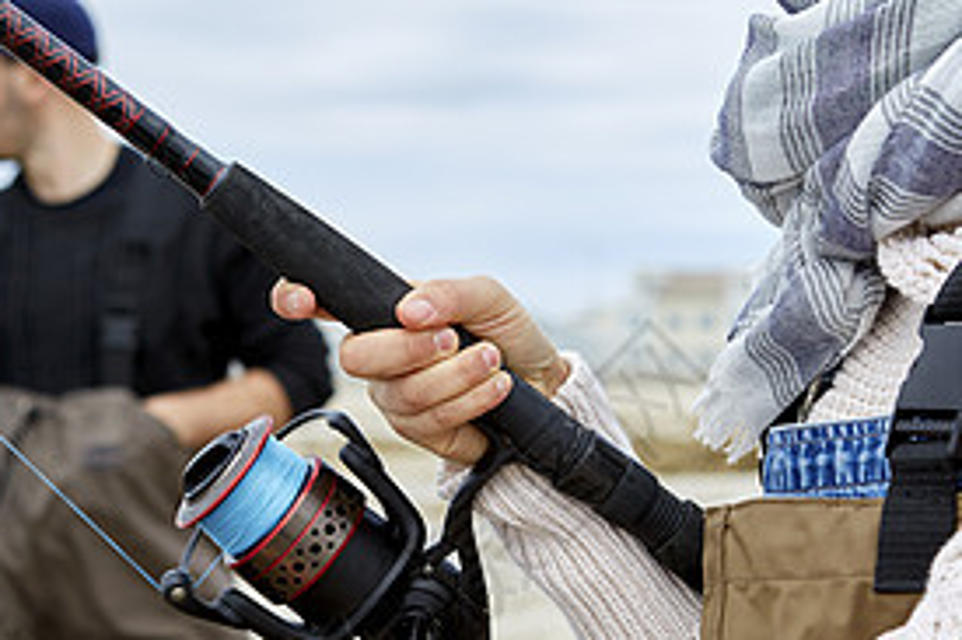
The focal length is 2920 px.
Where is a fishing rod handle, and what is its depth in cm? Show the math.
Pixel: (512, 417)
Edges: (218, 180), (701, 557)
Apparent size = sqrt((701 - 218)^2 + (557 - 180)^2) = 613 px
Physical size: about 25.9 cm
Distance = focal length * physical size / apparent size = 2920 * 25.9 / 613 = 123.4 cm
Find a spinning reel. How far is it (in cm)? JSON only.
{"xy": [334, 561], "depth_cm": 125.1}
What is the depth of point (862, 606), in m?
1.084
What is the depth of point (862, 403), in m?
1.175
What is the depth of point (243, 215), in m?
1.223
